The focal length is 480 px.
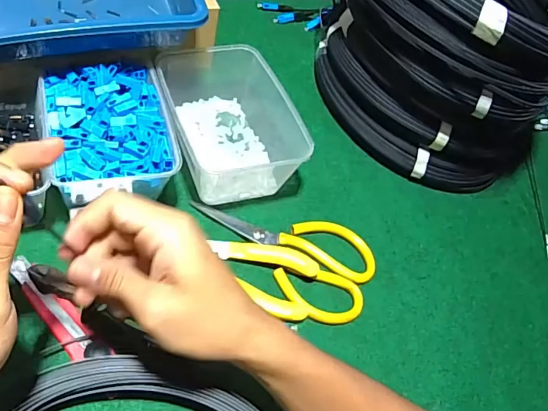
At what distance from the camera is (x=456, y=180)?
1.809 feet

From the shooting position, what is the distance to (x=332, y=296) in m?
0.44

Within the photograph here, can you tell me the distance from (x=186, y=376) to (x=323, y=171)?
28.8 cm

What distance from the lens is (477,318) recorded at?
1.525 ft

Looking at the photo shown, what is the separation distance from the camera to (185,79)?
556 millimetres

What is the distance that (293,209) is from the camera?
0.49 meters

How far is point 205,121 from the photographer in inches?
20.71

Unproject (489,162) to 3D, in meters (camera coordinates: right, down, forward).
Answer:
(0.274, -0.052, 0.548)

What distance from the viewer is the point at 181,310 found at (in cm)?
24.6

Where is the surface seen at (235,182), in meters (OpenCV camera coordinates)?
(-0.038, -0.022, 0.470)

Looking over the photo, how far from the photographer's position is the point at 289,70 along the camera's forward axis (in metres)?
0.62

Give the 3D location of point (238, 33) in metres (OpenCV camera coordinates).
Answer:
(-0.037, -0.236, 0.635)

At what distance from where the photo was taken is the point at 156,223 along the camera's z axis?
0.25 meters
